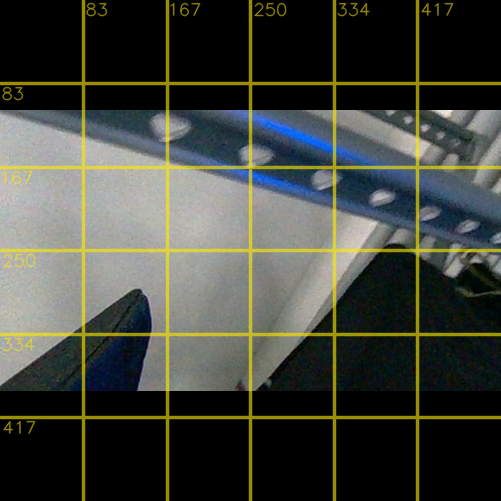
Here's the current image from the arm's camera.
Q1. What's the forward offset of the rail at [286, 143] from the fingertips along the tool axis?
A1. Approximately 18.3 cm.

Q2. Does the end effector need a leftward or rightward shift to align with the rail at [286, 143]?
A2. The answer is left.

